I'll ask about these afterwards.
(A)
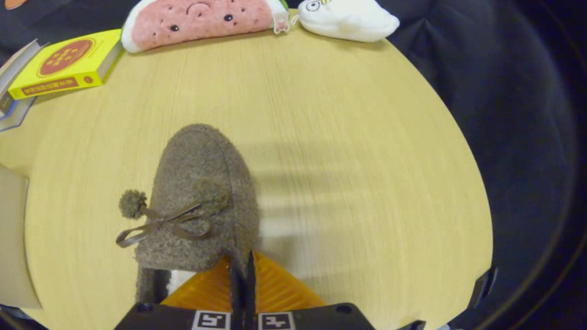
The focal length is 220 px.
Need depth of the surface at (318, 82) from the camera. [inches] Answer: about 11.6 in
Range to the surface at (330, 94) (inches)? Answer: about 11.3 in
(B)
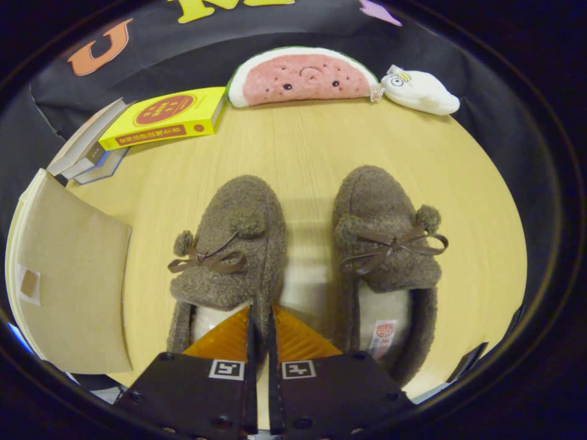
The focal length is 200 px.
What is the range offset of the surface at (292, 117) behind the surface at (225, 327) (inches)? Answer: about 8.3 in
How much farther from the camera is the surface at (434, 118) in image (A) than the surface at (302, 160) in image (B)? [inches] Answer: 1.9 in
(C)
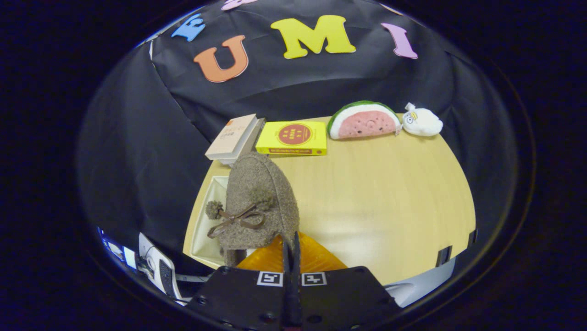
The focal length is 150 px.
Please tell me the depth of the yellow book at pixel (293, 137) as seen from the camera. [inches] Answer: about 22.0 in
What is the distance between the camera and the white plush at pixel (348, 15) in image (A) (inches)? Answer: about 11.1 in
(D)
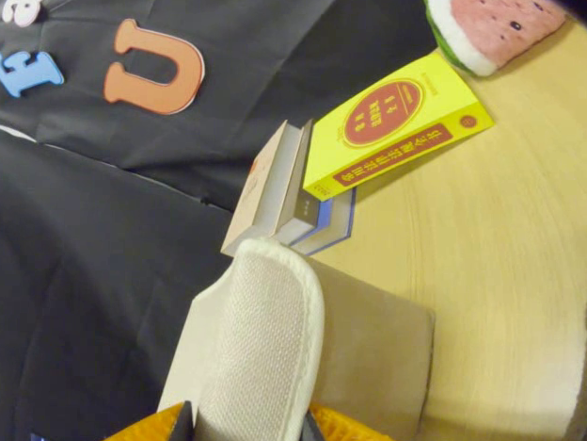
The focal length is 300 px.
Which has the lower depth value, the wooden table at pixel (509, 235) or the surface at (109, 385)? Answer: the wooden table at pixel (509, 235)
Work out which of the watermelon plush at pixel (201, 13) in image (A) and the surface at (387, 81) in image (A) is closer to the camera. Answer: the watermelon plush at pixel (201, 13) in image (A)
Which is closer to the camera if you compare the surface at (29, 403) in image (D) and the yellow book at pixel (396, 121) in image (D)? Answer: the yellow book at pixel (396, 121) in image (D)
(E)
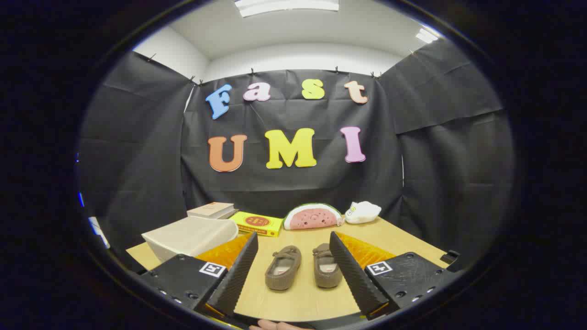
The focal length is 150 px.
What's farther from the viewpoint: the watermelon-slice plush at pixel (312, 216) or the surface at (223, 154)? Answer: the surface at (223, 154)
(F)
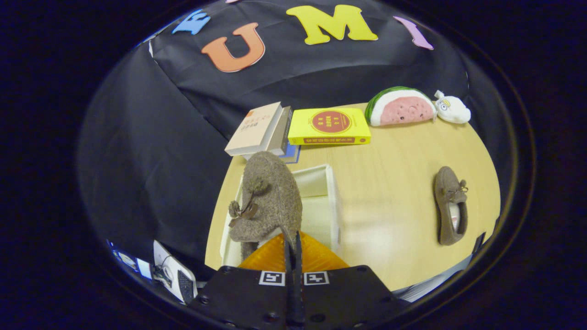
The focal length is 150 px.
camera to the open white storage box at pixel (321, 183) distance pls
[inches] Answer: about 11.7 in
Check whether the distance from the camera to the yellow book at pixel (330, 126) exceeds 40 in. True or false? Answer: false
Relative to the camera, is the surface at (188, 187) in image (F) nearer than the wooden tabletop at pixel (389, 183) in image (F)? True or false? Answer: false
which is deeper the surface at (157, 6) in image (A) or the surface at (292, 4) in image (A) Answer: the surface at (292, 4) in image (A)
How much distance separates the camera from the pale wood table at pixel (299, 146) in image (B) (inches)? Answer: about 10.7 in
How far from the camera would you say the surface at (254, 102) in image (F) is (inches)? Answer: about 27.8 in
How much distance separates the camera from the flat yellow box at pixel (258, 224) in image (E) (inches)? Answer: about 25.9 in
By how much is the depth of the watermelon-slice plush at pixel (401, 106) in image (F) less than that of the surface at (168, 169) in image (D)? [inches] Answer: 23.4 in
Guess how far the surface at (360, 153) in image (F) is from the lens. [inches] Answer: about 17.1 in
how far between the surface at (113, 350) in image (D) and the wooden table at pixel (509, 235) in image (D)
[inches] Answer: about 41.1 in
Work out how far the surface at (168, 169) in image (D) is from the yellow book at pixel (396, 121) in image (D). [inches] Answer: about 32.6 in
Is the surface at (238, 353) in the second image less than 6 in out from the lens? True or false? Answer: true
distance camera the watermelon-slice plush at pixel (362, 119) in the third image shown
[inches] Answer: about 19.0 in
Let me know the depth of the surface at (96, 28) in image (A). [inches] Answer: about 12.4 in
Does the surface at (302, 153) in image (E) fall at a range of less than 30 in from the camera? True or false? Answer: false
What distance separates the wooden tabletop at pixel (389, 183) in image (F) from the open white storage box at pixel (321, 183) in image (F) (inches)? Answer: about 8.1 in
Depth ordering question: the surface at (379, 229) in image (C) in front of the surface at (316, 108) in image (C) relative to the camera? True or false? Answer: true
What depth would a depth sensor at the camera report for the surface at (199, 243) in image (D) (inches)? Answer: about 37.7 in
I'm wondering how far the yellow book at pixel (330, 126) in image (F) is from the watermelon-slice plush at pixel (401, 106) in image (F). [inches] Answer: about 10.8 in
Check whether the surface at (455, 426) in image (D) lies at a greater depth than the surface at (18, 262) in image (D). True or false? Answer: false
